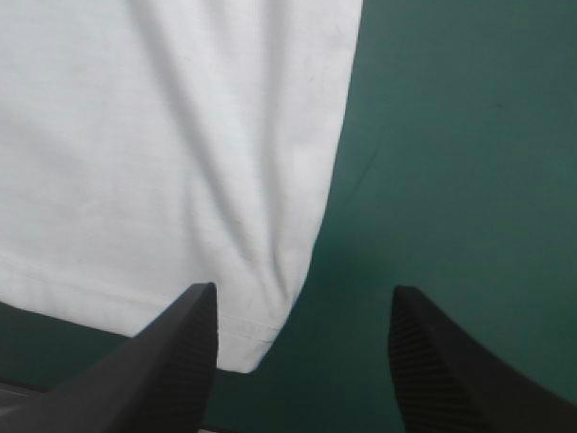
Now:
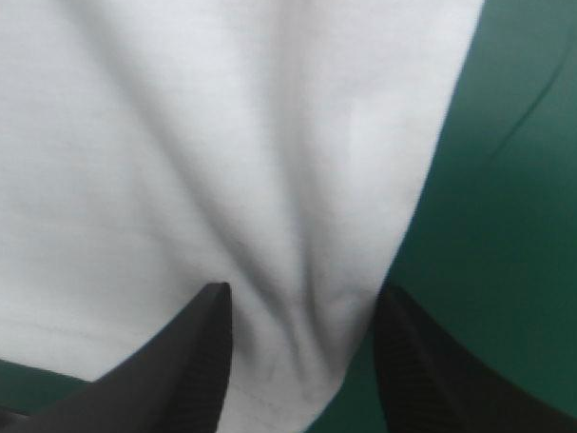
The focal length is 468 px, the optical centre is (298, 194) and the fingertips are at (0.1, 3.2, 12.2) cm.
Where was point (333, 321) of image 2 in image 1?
[286, 263]
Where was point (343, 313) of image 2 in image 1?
[292, 258]
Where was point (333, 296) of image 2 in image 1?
[287, 248]
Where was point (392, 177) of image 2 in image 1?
[315, 184]
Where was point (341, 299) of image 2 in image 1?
[292, 249]
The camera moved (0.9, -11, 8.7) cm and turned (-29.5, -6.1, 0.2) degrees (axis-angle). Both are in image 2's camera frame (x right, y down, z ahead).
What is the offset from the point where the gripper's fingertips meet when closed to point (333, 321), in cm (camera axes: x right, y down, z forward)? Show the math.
Match in image 1: (286, 263)
Lens distortion: small
Without the rotation = (286, 263) rotated by (29.5, 6.1, -0.2) degrees = (338, 13)
Shift in y = 13 - 321 = -308 px
Pixels from centre = 13 - 194 = -181 px
Depth = (focal length × move down - pixels from centre × move ahead) / shift = (468 × (-11) - (-181) × 8.7) / (-308) = (-5148 - (-1574.7)) / (-308) = -3573.3 / (-308) = 11.6 cm
Right of the camera = (x - centre x) × depth / focal length = (333 - 298) × 11.6 / 468 = 0.9 cm
Down from the camera = (y - centre y) × depth / focal length = (321 - 194) × 11.6 / 468 = 3.1 cm
From the fingertips = (right, down, depth) - fingertips = (0.9, 3.1, 11.6) - (0.1, 3.2, 12.2) = (0.8, -0.1, -0.6) cm
Is that point where the fingertips would close? yes
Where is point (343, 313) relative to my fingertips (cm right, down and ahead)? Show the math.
Match in image 1: (292, 258)
Lens distortion: small
Without the rotation = (292, 258) rotated by (29.5, 6.1, -0.2) degrees = (344, 7)
Shift in y = 7 - 313 = -306 px
Pixels from centre = 7 - 194 = -187 px
Depth = (focal length × move down - pixels from centre × move ahead) / shift = (468 × (-11) - (-187) × 8.7) / (-306) = (-5148 - (-1626.9)) / (-306) = -3521.1 / (-306) = 11.5 cm
Right of the camera = (x - centre x) × depth / focal length = (343 - 298) × 11.5 / 468 = 1.1 cm
Down from the camera = (y - centre y) × depth / focal length = (313 - 194) × 11.5 / 468 = 2.9 cm
From the fingertips = (right, down, depth) - fingertips = (1.1, 2.9, 11.5) - (0.1, 3.2, 12.2) = (1.0, -0.3, -0.7) cm
Is that point where the fingertips would close? yes
